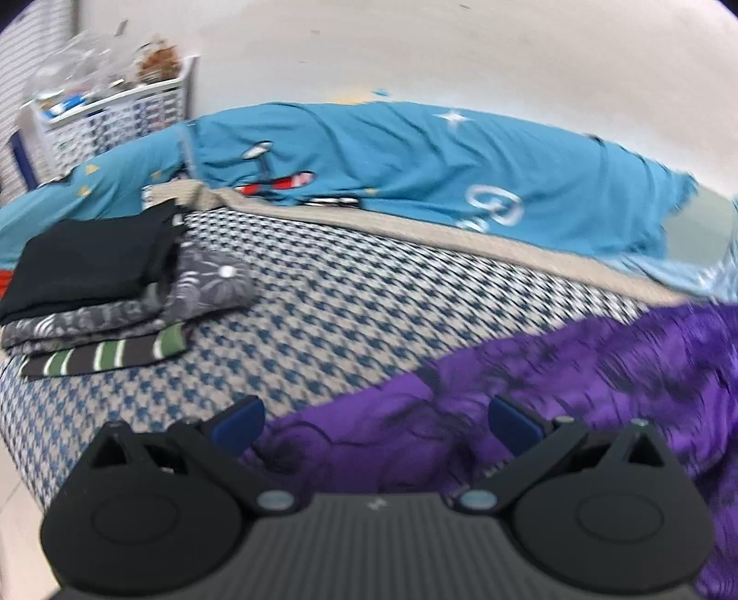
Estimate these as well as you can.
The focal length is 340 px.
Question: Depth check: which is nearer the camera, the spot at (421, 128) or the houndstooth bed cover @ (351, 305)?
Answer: the houndstooth bed cover @ (351, 305)

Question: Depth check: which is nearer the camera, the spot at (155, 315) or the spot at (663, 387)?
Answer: the spot at (663, 387)

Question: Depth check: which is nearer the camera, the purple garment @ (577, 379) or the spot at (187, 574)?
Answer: the spot at (187, 574)

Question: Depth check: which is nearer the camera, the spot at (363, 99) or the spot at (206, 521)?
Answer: the spot at (206, 521)

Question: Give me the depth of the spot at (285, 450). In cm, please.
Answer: 22.4 cm

